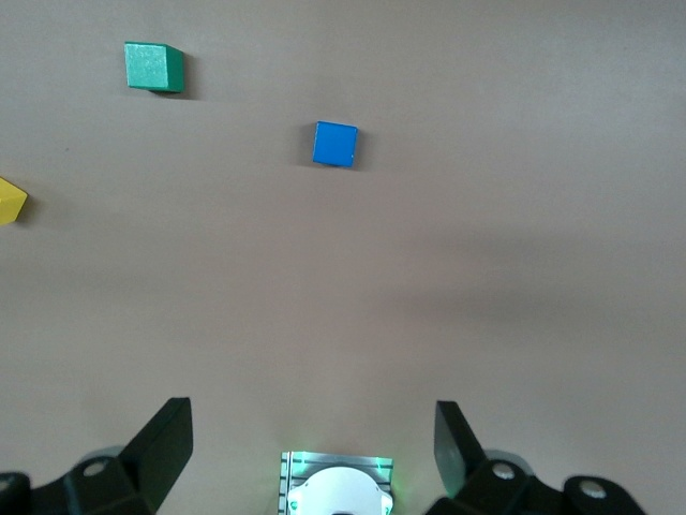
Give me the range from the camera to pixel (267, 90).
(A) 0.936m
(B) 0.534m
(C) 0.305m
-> B
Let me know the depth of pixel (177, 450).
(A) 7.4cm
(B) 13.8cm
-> B
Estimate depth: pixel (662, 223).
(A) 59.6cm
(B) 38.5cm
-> A
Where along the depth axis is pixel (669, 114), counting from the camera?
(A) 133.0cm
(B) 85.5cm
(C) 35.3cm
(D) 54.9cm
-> D
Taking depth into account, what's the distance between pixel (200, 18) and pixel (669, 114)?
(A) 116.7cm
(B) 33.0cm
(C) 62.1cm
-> C
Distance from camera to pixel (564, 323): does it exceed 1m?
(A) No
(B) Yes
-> A
